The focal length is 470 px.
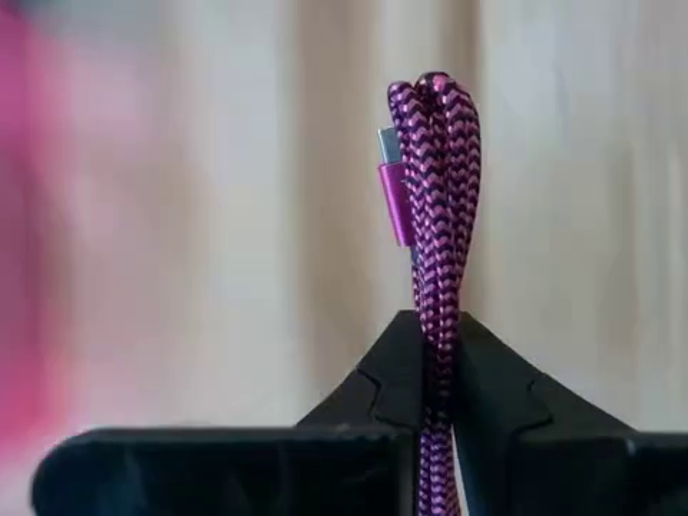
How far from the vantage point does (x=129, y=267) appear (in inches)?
9.71

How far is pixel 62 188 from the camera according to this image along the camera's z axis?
261 mm

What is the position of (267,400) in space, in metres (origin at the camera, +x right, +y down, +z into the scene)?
(-0.035, 0.067, 0.220)

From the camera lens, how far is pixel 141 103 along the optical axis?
24.3 centimetres

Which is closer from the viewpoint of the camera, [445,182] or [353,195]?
[445,182]

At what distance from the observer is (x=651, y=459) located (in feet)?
0.105

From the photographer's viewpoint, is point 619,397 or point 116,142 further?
point 116,142

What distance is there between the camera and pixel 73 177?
258mm

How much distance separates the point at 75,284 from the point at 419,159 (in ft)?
0.768

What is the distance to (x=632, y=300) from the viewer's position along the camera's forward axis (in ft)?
0.545

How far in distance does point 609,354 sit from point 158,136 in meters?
0.228

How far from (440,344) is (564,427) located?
0.110 ft

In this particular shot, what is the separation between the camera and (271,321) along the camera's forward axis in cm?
21.9

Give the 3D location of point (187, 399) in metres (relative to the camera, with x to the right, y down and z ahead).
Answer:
(-0.076, 0.069, 0.236)

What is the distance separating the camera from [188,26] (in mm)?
233

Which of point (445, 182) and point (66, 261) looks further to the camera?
point (66, 261)

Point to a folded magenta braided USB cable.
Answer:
(430, 215)

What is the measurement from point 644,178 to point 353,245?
11.9 cm
